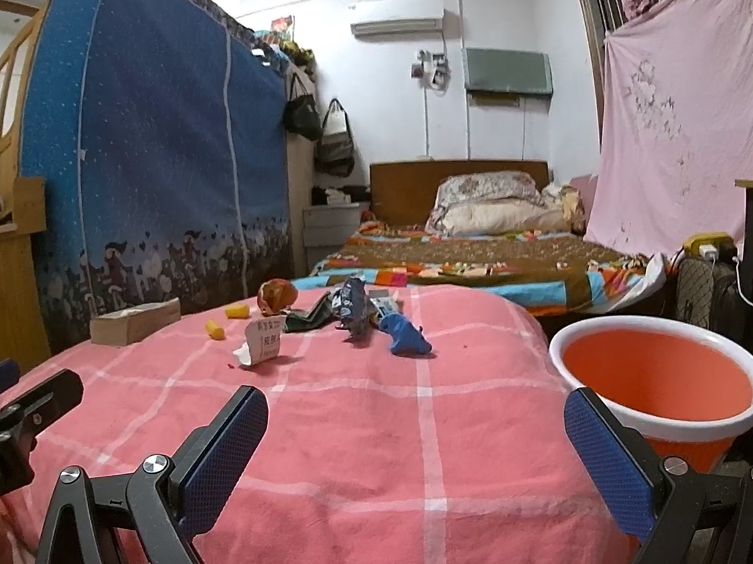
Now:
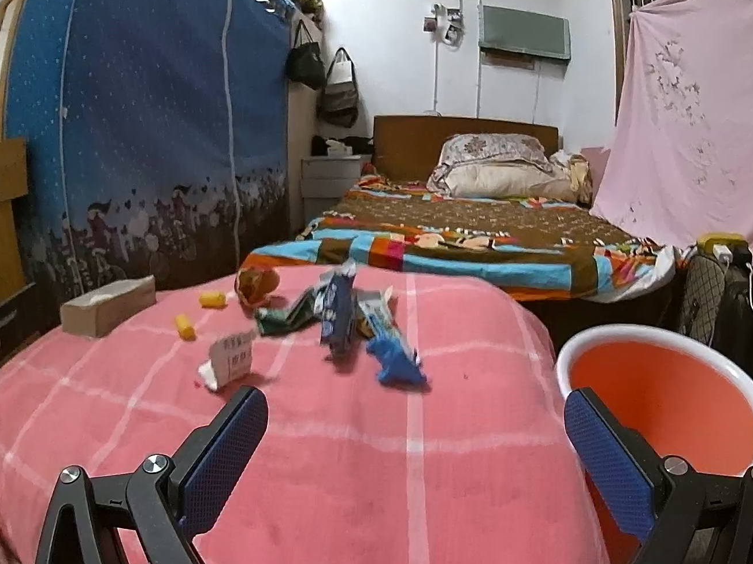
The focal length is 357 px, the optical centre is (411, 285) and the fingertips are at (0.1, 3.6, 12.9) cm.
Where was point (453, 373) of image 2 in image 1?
[455, 345]
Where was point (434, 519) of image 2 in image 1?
[445, 442]
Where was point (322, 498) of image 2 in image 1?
[346, 429]
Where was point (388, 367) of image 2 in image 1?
[398, 338]
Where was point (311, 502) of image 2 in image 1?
[337, 433]
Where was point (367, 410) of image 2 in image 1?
[382, 370]
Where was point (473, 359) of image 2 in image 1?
[470, 335]
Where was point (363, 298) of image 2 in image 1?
[374, 295]
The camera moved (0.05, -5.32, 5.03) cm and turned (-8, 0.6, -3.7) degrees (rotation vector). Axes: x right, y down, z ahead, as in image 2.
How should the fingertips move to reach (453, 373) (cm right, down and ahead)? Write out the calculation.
In image 1: (455, 345)
Lens distortion: small
With the camera's turn undone = (455, 345) rotated by (8, -0.6, 3.7) degrees = (448, 297)
Shift in y = 297 - 373 = -76 px
Pixels from centre = 297 - 285 = 12 px
Depth = (focal length * move down - pixels from centre * move ahead) / shift = (357 * (-5.32) - 12 * 5.03) / (-76) = (-1899.24 - 60.36) / (-76) = -1959.6 / (-76) = 25.8 cm
Right of the camera: about 3.2 cm
Down from the camera: about 6.5 cm
Offset = (right, down, depth) - fingertips = (3.2, 6.5, 25.8) - (0.1, 3.6, 12.9) = (3.1, 2.9, 12.9) cm
Between the fingers? no
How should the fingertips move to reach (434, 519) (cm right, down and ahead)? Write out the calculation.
In image 1: (445, 442)
Lens distortion: too large to triangulate
Depth by eye: about 14.9 cm
Right of the camera: about 1.2 cm
Down from the camera: about 11.6 cm
Offset = (right, down, depth) - fingertips = (1.2, 11.6, 14.9) - (0.1, 3.6, 12.9) = (1.1, 8.0, 2.0) cm
Between the fingers? no
